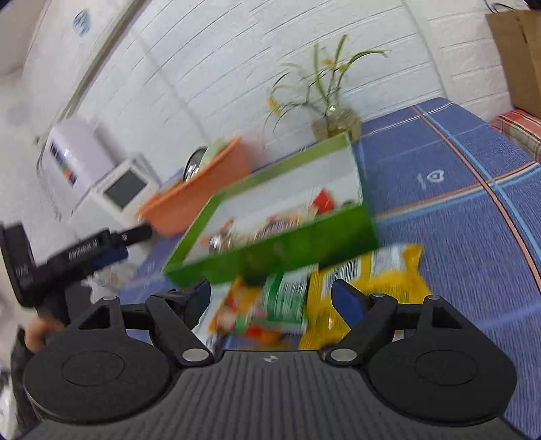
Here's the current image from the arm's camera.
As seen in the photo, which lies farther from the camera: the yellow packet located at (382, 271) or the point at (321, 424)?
The yellow packet located at (382, 271).

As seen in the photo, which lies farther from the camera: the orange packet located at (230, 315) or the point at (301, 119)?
The point at (301, 119).

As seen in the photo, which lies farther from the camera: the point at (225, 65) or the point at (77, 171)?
The point at (77, 171).

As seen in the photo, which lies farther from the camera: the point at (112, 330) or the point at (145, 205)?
The point at (145, 205).

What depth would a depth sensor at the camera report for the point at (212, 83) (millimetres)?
607 mm.

